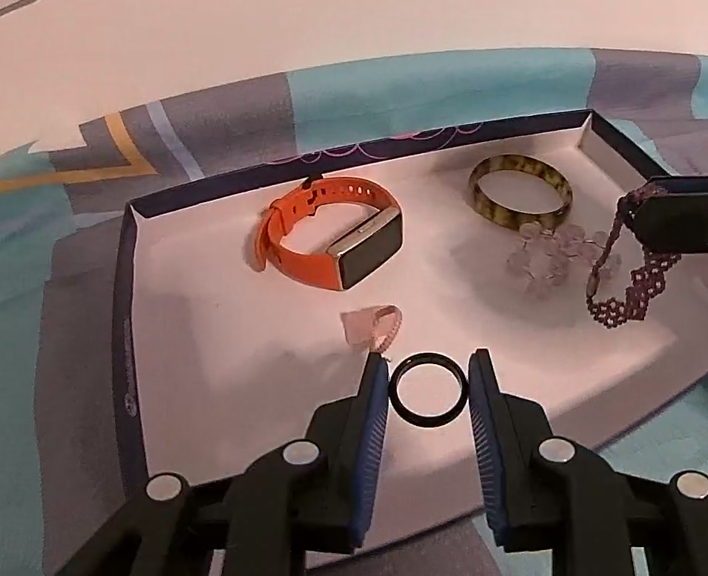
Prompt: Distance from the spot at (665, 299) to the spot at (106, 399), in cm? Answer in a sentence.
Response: A straight line from the spot at (106, 399) to the spot at (665, 299) would be 27.4 cm long.

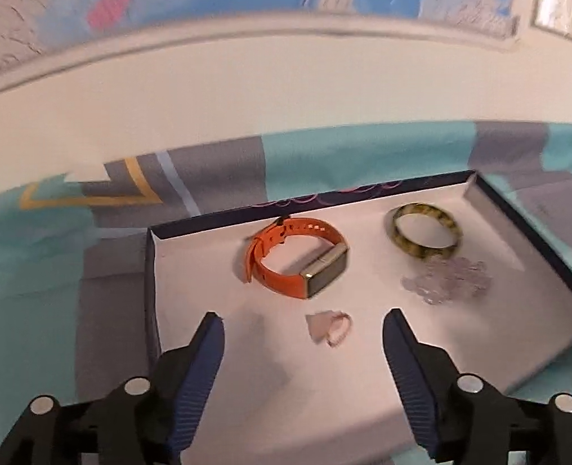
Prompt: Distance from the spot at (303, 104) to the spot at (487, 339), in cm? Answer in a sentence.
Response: A straight line from the spot at (487, 339) to the spot at (303, 104) would be 24.8 cm long.

